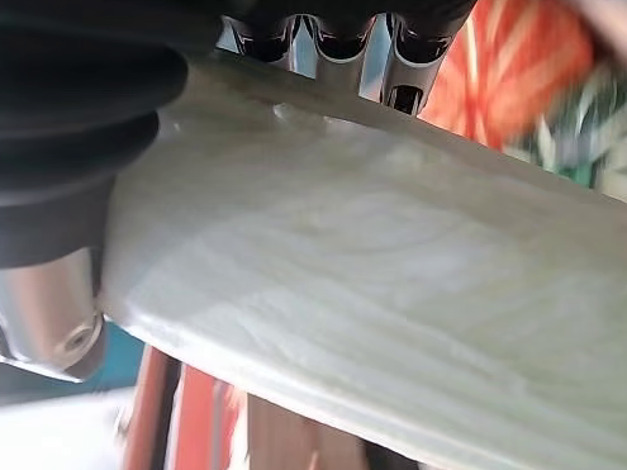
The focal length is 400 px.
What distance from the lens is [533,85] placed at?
480 millimetres

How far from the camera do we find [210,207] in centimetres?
9.9

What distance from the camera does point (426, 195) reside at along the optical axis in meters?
0.118

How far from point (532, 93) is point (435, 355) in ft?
1.583

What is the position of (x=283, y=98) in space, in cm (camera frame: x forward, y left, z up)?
(11.4, 0.9, 3.8)

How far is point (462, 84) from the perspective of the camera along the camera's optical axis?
1.733 feet

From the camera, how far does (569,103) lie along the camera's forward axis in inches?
18.15

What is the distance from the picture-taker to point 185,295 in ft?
0.314

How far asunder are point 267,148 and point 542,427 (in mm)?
97

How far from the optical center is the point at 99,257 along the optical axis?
0.282 ft

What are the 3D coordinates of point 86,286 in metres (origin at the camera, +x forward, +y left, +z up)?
(0.084, 0.048, -0.011)

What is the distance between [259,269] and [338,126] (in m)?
0.048

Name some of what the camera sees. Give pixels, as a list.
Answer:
- pale cabbage (427, 337)

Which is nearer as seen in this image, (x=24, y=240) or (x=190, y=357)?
(x=24, y=240)

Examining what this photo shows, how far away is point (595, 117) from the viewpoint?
0.428 meters

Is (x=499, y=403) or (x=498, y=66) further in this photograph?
(x=498, y=66)

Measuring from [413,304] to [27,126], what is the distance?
8.6cm
